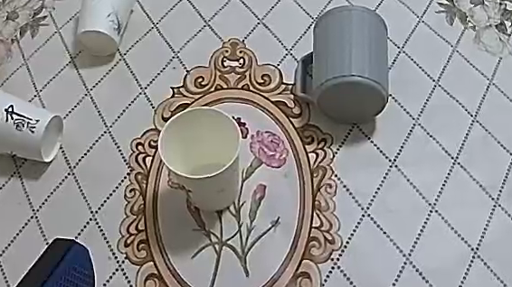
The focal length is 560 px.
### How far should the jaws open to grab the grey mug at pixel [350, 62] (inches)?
~3.2 inches.

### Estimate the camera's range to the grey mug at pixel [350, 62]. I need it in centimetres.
~55.4 centimetres.

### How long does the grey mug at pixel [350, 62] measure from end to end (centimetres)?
~12.6 centimetres.

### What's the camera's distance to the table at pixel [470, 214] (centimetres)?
~53.3 centimetres.

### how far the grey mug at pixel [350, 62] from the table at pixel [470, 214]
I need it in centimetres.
~19.4 centimetres.

